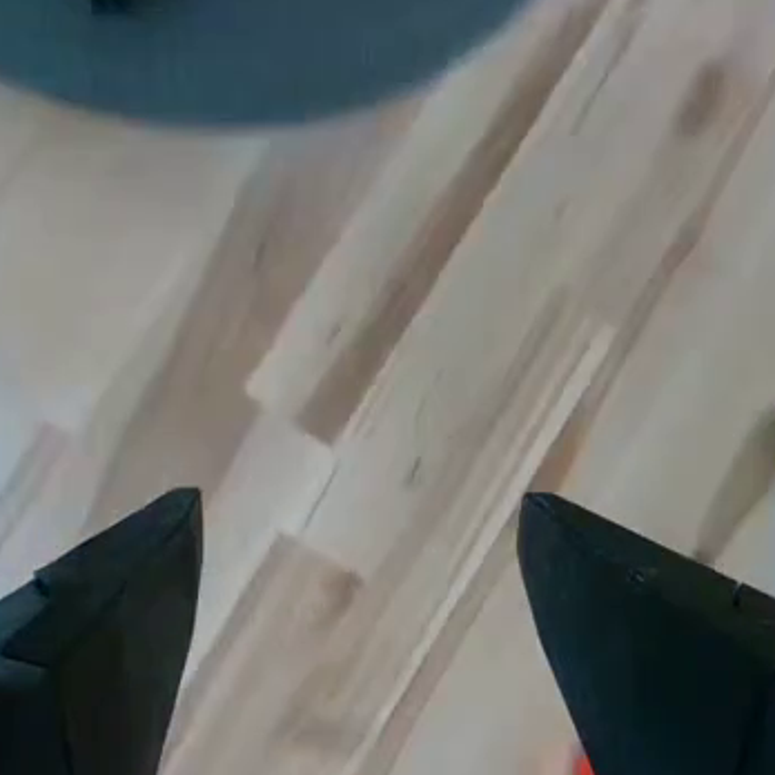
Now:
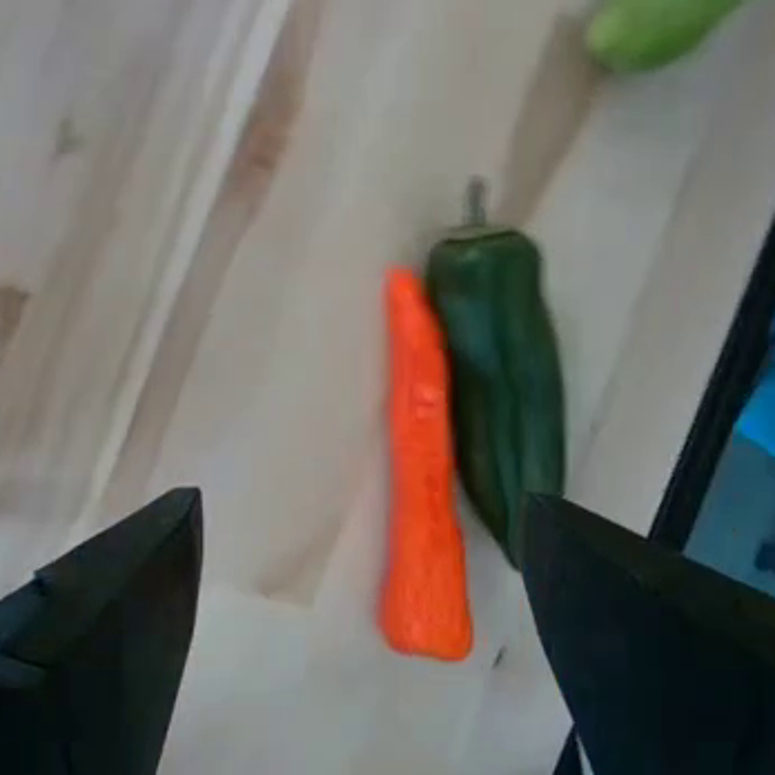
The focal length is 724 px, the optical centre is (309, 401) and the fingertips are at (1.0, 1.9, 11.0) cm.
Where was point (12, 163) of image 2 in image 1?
[373, 488]
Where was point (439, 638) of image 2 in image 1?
out of view
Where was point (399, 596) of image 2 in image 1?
out of view
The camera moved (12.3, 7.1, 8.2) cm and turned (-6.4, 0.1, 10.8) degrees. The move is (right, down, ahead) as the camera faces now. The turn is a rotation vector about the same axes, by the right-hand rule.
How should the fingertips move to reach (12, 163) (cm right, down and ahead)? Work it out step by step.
Same point in image 1: (373, 488)
Lens distortion: small
With the camera's turn undone = (373, 488) rotated by (6.4, -0.1, -10.8) degrees = (379, 394)
Parallax in x = 379 - 12 = 367 px
Pixels from centre = 379 - 309 = 70 px
Depth = (focal length * move right - pixels from centre * move ahead) / parallax = (724 * 12.3 - 70 * 8.2) / 367 = (8905.2 - 574) / 367 = 8331.2 / 367 = 22.7 cm
Right of the camera = (x - centre x) * depth / focal length = (12 - 309) * 22.7 / 724 = -9.3 cm
Down from the camera = (y - centre y) * depth / focal length = (163 - 401) * 22.7 / 724 = -7.5 cm
Offset = (right, down, depth) - fingertips = (-9.3, -7.5, 22.7) - (1.0, 1.9, 11.0) = (-10.3, -9.4, 11.7) cm
Would closing now pinch that exact spot? no
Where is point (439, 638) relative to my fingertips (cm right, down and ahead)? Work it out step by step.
Same point in image 1: out of view, so can't triangulate
Estimated depth ~ 25.9 cm
Right of the camera = (x - centre x) * depth / focal length = (439 - 309) * 25.9 / 724 = 4.7 cm
Down from the camera = (y - centre y) * depth / focal length = (638 - 401) * 25.9 / 724 = 8.5 cm
Offset = (right, down, depth) - fingertips = (4.7, 8.5, 25.9) - (1.0, 1.9, 11.0) = (3.7, 6.6, 14.9) cm
Would closing now pinch that exact spot? no
